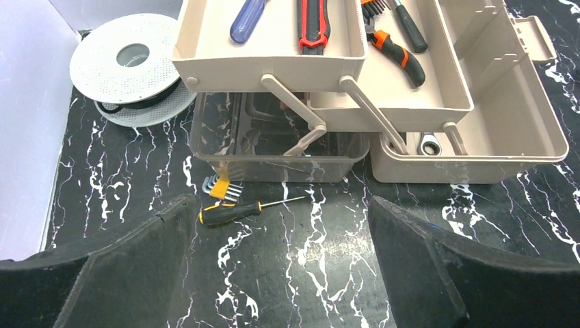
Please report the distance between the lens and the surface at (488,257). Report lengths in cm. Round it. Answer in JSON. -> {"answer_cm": 7}
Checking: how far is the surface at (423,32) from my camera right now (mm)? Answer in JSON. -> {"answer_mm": 393}
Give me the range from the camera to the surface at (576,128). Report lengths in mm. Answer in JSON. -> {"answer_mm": 474}
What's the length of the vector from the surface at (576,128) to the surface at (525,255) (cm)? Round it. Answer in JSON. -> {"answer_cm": 25}
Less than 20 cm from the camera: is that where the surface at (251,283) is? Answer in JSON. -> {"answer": false}
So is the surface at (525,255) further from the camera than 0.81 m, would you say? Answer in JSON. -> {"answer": false}
